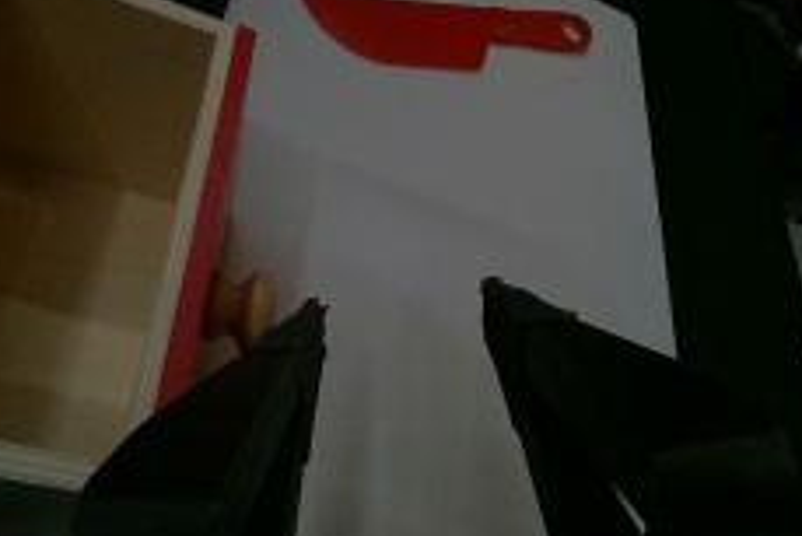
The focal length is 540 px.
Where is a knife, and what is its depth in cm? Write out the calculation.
Position in the image: (379, 29)
Opposite edges: (441, 66), (447, 6)
Size in the image = √((447 - 441)² + (66 - 6)²) = 60 px
Physical size ≈ 3.5 cm
Distance from the camera = focal length · physical size / size in the image = 540 · 3.5 / 60 = 31.5 cm
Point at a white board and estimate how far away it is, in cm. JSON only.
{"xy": [379, 194], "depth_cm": 27.8}
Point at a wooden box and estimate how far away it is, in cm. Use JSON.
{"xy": [92, 124], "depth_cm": 19.7}
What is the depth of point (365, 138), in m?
0.289
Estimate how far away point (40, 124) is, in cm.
20.0
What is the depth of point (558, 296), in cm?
28.6
